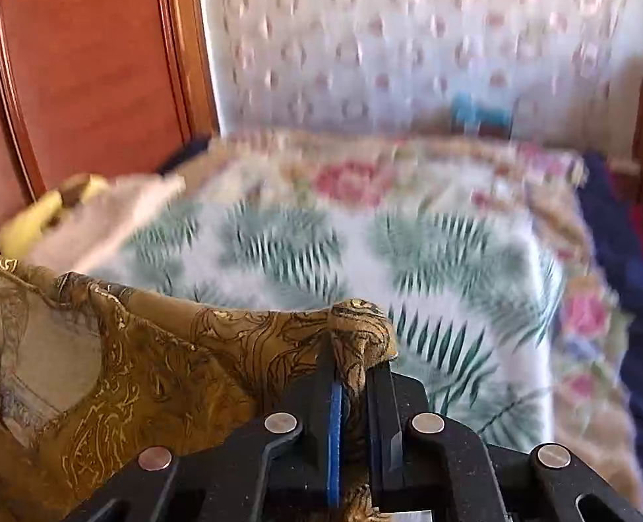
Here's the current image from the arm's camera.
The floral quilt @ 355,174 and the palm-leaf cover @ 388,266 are 87 cm apart.
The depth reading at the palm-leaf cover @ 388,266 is 46 cm.
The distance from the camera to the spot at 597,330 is 64 cm.
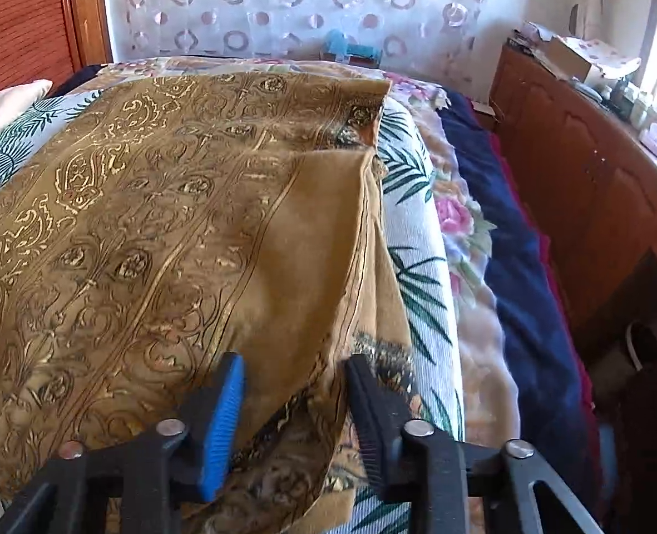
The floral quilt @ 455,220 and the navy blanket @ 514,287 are 18 cm apart.
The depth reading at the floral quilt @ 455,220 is 66 cm.
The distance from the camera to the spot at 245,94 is 26 cm.
